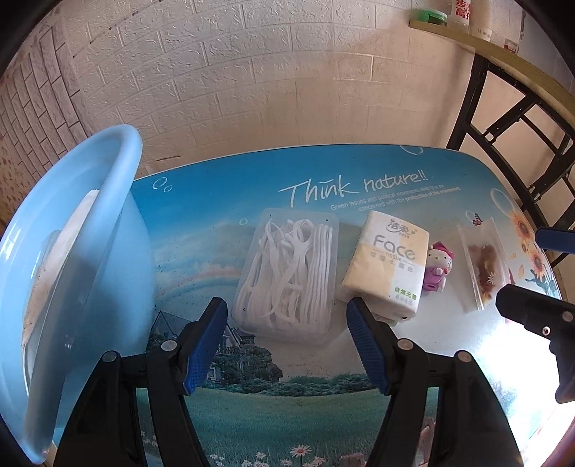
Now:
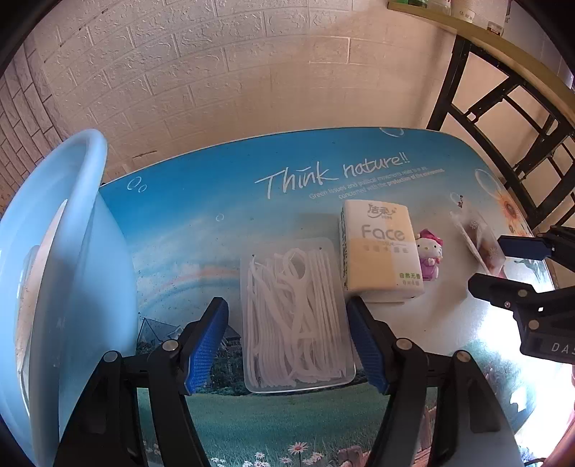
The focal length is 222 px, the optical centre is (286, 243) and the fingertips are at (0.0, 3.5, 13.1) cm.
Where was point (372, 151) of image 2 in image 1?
[392, 167]
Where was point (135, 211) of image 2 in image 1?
[159, 209]
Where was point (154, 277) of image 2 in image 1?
[174, 273]
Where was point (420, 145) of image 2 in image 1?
[439, 164]
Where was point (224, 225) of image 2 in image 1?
[247, 229]
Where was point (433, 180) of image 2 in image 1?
[449, 197]
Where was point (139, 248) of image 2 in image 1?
[161, 244]
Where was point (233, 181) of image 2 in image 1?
[257, 188]
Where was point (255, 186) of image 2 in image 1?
[278, 194]
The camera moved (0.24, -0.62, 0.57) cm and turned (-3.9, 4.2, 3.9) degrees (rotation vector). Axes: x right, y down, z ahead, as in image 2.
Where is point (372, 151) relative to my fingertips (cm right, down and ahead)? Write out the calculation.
Match in image 1: (392, 167)
Lens distortion: too large to triangulate
Depth by eye: about 19.7 cm
Right of the camera: about 8.6 cm
Down from the camera: about -9.2 cm
Offset = (right, down, depth) - fingertips = (8.6, -9.2, 19.7) - (0.0, 3.5, 13.1) = (8.6, -12.7, 6.6) cm
Is that point where the fingertips would close? no
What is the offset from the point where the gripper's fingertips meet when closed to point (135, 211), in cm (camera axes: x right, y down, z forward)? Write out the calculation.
Match in image 1: (159, 209)
Lens distortion: too large to triangulate
Depth by eye: about 17.2 cm
Right of the camera: about -14.3 cm
Down from the camera: about -3.0 cm
Offset = (right, down, depth) - fingertips = (-14.3, -3.0, 17.2) - (0.0, 3.5, 13.1) = (-14.3, -6.5, 4.1) cm
Is that point where the fingertips would close? no
